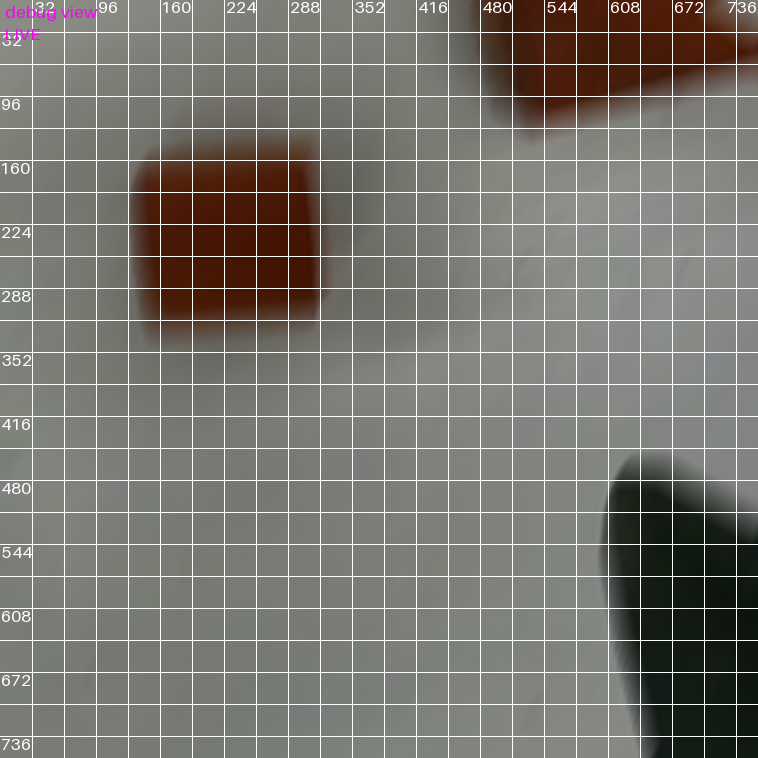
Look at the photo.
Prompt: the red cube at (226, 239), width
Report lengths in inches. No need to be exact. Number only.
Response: 1

